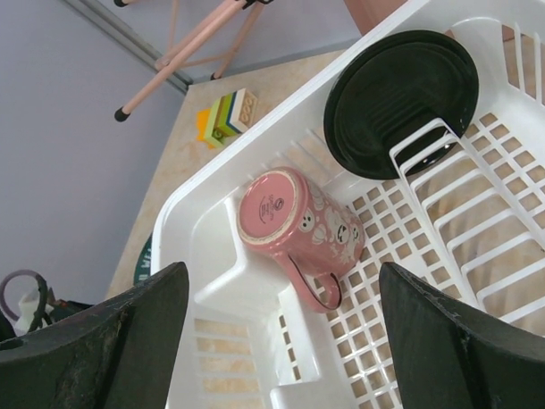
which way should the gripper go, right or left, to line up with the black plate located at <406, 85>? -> Right
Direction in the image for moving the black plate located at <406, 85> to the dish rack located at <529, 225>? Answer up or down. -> Down
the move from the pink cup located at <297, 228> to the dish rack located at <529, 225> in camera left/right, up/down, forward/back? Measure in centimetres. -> 20.1 cm to the right, 0.2 cm up, 0.7 cm back
